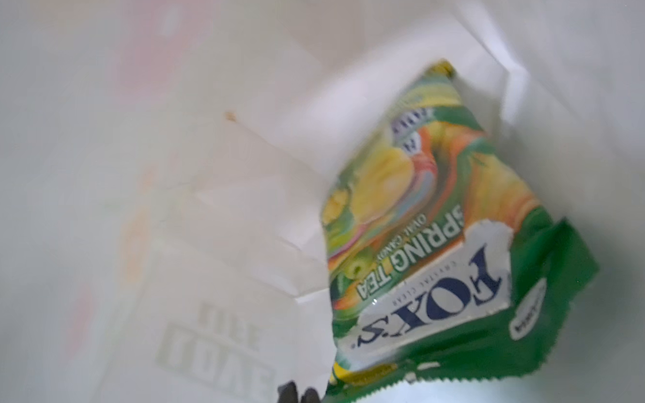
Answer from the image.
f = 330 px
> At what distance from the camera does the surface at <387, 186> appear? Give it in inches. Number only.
7.4
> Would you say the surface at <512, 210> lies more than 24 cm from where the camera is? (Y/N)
N
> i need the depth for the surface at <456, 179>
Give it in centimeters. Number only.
16.0
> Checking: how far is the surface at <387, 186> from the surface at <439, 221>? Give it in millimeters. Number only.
38
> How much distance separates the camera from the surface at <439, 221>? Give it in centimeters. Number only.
16.1
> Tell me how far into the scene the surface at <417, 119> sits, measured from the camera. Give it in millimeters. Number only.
184
